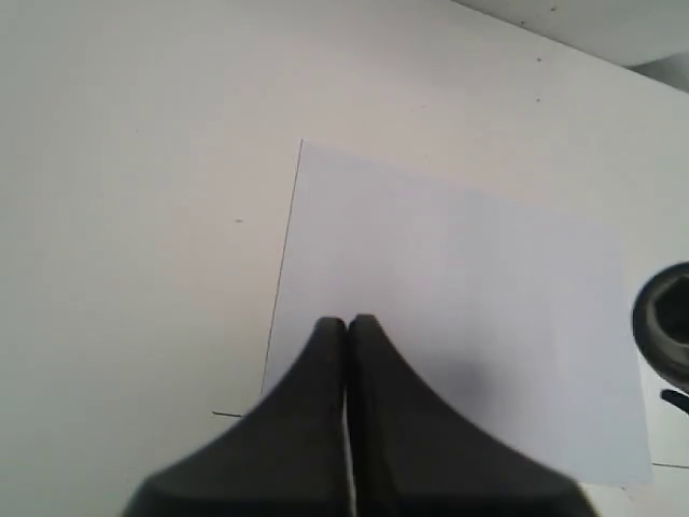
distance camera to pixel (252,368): 34.6 centimetres
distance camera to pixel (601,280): 48.9 centimetres
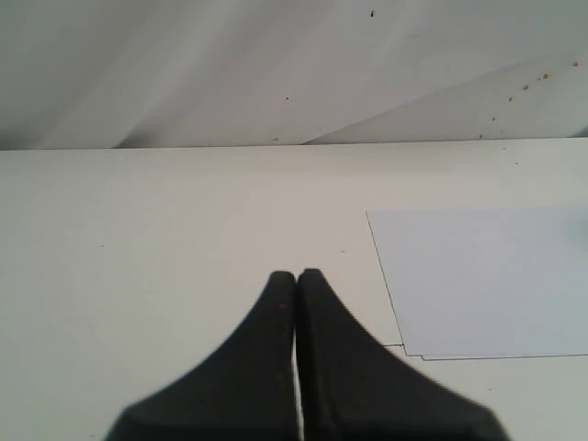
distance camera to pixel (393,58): 65.5 centimetres
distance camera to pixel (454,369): 34.5 centimetres
